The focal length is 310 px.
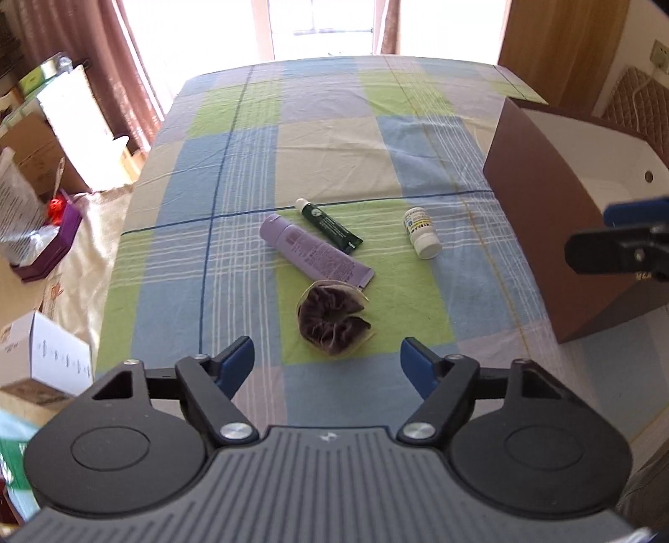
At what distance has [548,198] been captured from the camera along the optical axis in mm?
239

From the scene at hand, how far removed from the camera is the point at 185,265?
300mm

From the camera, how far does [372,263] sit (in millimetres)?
296

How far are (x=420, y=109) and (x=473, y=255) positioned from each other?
0.948 ft

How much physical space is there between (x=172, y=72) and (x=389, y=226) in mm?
1852

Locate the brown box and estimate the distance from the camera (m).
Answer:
[556, 234], 0.235 m

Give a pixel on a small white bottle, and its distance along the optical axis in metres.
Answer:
[422,238], 0.283 metres

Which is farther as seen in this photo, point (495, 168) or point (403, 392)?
point (495, 168)

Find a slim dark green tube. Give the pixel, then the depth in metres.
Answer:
(330, 228), 0.309 metres

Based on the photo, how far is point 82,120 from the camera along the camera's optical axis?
791mm

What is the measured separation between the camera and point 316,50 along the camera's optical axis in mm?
2136

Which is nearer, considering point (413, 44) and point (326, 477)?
point (326, 477)

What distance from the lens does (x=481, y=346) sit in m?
0.24

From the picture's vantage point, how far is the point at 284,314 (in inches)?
10.59

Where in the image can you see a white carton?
(46,364)

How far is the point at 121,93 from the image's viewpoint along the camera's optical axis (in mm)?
1043

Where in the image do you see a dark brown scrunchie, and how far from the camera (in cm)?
(333, 318), 23.4 cm

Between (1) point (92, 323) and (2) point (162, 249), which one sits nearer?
(2) point (162, 249)

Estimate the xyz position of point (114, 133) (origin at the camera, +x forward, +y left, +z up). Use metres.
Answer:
(1.159, 1.043, 0.652)

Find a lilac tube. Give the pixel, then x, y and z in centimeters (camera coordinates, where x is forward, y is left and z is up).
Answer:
[316, 253], at (28.1, 1.1, 1.2)

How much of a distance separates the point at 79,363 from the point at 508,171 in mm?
782

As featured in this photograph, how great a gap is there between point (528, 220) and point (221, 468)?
342mm

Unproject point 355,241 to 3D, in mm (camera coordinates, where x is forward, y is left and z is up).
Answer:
(306, -27, 25)
